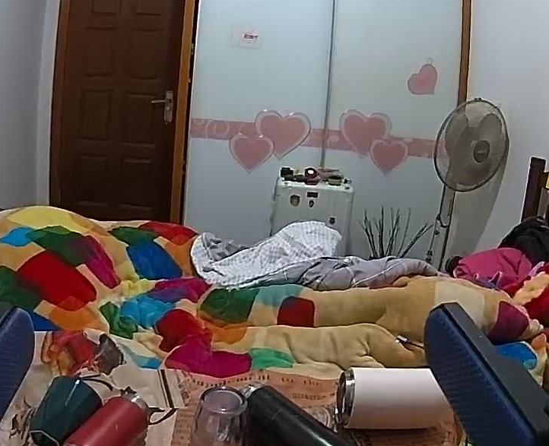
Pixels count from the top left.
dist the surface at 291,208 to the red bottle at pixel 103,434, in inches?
68.9 inches
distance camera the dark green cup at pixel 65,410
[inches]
18.9 inches
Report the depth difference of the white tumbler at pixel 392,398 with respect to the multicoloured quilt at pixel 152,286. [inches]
-23.8 inches
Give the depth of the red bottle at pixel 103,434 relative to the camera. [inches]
18.2 inches
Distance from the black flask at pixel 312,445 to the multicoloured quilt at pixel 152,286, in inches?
30.3 inches
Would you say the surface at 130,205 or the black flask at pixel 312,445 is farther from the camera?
The surface at 130,205
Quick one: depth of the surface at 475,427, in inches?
3.5 inches
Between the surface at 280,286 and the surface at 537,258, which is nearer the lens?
The surface at 280,286
